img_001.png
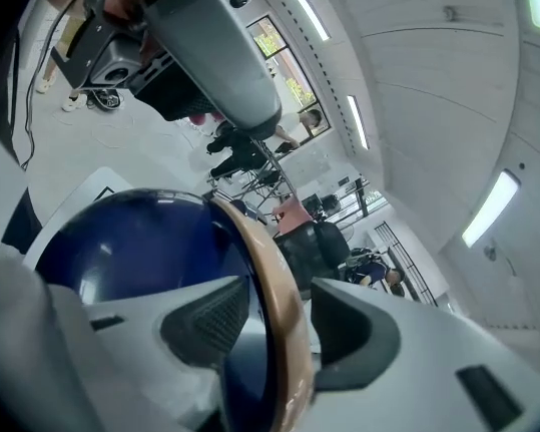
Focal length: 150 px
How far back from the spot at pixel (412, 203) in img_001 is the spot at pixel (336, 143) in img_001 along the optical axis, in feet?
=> ~4.7ft
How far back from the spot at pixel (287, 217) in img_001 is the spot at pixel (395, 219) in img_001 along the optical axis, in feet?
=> ~11.0ft
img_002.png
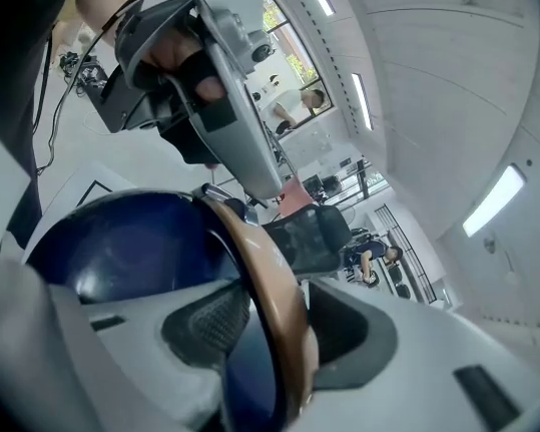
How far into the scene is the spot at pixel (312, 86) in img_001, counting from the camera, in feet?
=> ~9.4ft
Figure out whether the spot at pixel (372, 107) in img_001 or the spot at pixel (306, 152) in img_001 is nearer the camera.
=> the spot at pixel (372, 107) in img_001
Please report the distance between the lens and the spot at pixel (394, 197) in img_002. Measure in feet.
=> ~19.7ft
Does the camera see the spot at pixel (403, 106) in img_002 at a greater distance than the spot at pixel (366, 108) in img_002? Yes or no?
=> no
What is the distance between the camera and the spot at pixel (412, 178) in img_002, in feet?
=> ~7.1ft
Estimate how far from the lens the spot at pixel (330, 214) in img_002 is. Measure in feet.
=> ~3.1ft
